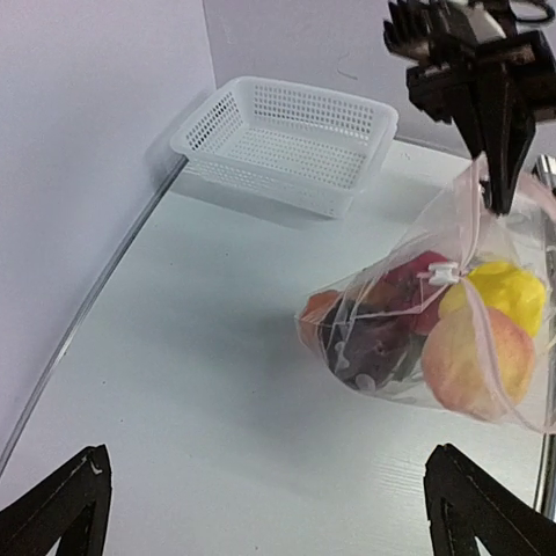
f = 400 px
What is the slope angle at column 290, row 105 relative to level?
Roughly 83 degrees

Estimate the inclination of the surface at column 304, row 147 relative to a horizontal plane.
Roughly 2 degrees

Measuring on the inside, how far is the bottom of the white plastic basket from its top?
Roughly 100mm

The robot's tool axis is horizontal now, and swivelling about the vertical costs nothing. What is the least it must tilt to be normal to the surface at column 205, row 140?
Roughly 11 degrees

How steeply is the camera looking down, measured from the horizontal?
Roughly 56 degrees

